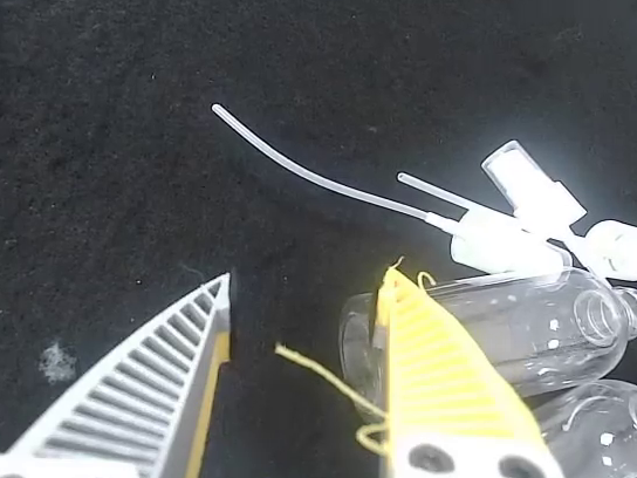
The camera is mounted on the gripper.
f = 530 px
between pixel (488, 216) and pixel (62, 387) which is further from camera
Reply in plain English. Farther: pixel (488, 216)
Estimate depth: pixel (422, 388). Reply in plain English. Somewhere near 10.2 centimeters.
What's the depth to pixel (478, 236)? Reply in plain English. I'd estimate 21.2 centimeters.
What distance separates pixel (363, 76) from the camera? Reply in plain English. Approximately 24.3 centimeters.
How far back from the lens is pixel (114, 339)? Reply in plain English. It's 17.7 centimeters away.
